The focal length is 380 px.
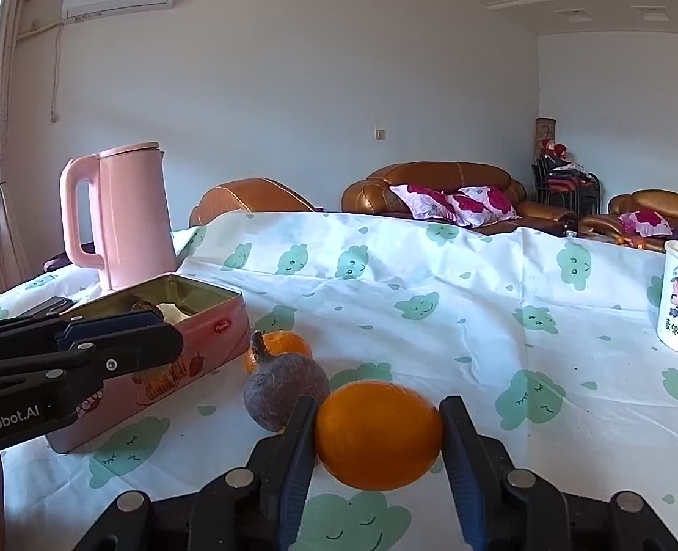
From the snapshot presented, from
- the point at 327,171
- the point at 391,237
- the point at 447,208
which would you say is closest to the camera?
the point at 391,237

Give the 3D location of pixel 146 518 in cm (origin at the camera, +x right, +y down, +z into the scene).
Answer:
(-4.2, 4.9, 5.9)

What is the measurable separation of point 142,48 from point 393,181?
7.096ft

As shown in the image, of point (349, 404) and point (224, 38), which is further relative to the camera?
point (224, 38)

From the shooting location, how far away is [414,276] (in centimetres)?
45.8

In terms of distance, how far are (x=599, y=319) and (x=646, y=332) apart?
0.186 ft

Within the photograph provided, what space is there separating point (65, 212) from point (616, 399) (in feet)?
2.168

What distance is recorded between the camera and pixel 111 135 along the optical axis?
2.009m

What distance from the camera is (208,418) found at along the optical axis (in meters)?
0.224

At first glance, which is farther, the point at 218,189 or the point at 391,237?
the point at 218,189

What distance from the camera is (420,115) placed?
3.165 metres

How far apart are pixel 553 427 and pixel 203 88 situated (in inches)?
106.64

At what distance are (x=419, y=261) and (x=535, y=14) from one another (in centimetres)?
449.1

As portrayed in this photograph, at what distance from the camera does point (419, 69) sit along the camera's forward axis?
3.043 meters

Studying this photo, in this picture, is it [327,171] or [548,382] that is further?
[327,171]

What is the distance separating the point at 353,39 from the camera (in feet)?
8.770

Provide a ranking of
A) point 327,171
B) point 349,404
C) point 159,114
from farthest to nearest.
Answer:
1. point 327,171
2. point 159,114
3. point 349,404

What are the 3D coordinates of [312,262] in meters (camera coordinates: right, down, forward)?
(-0.037, -0.017, 0.520)

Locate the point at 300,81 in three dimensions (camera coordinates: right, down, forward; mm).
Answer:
(-320, -1471, 2568)

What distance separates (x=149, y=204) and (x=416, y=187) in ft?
7.985

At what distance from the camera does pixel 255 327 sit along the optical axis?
356mm

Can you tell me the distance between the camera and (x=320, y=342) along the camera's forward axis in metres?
0.319

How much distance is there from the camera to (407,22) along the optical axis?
112.09 inches
